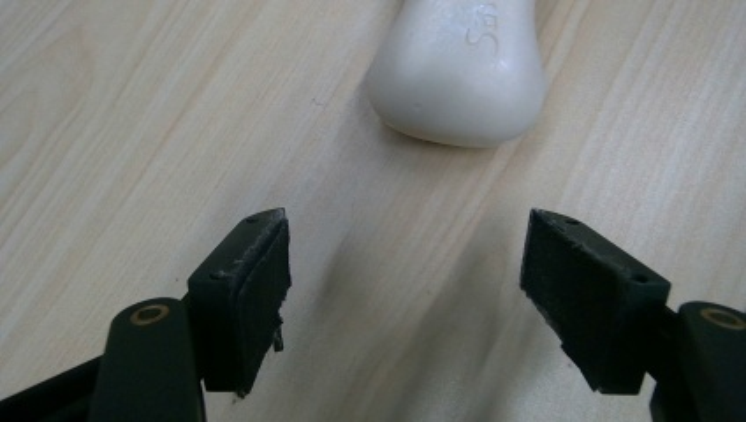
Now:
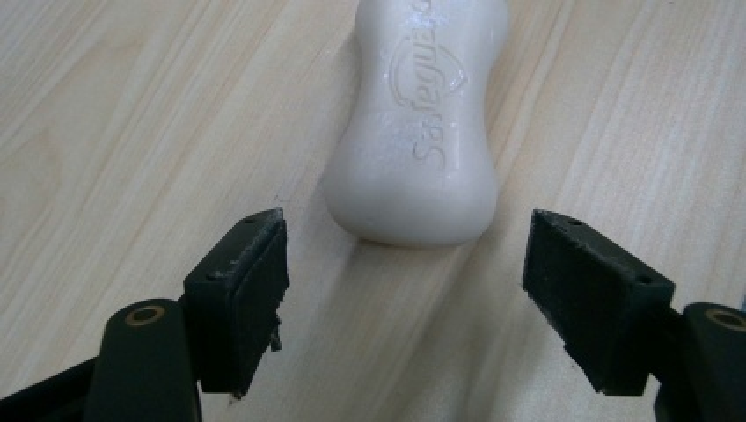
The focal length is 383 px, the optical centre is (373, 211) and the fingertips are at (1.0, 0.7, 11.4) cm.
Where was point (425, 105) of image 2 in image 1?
out of view
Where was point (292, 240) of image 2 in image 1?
[328, 141]
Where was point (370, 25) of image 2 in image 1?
out of view
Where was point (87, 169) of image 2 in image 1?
[120, 66]
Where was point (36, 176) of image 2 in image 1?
[68, 72]
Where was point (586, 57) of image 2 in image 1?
out of view
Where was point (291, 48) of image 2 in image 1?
out of view
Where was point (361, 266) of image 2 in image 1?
[397, 167]
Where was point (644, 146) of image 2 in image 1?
[685, 78]
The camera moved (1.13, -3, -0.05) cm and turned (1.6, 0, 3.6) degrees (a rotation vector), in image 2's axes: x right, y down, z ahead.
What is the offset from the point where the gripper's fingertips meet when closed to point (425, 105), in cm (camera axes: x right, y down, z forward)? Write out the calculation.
Match in image 1: out of view, so can't triangulate
Estimated depth ~ 10.9 cm
Right of the camera = (x - centre x) * depth / focal length = (425 - 373) * 10.9 / 383 = 1.5 cm
Down from the camera = (y - centre y) * depth / focal length = (105 - 211) * 10.9 / 383 = -3.0 cm
From the fingertips = (right, down, depth) - fingertips = (1.5, -3.0, 10.9) - (1.0, 0.7, 11.4) = (0.5, -3.7, -0.5) cm
Is that point where the fingertips would close? no
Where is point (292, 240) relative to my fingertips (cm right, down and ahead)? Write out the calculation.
Match in image 1: (328, 141)
Lens distortion: small
Without the rotation = (328, 141) rotated by (-1.6, 0, -3.6) degrees = (324, 155)
Disparity in y = 155 - 240 = -85 px
Pixels from centre = 155 - 211 = -56 px
Depth = (focal length * move down - pixels from centre * move ahead) / disparity = (383 * (-3) - (-56) * (-0.05)) / (-85) = (-1149 - 2.8) / (-85) = -1151.8 / (-85) = 13.6 cm
Right of the camera = (x - centre x) * depth / focal length = (292 - 373) * 13.6 / 383 = -2.9 cm
Down from the camera = (y - centre y) * depth / focal length = (240 - 211) * 13.6 / 383 = 1.0 cm
From the fingertips = (right, down, depth) - fingertips = (-2.9, 1.0, 13.6) - (1.0, 0.7, 11.4) = (-3.9, 0.3, 2.2) cm
Is that point where the fingertips would close? no
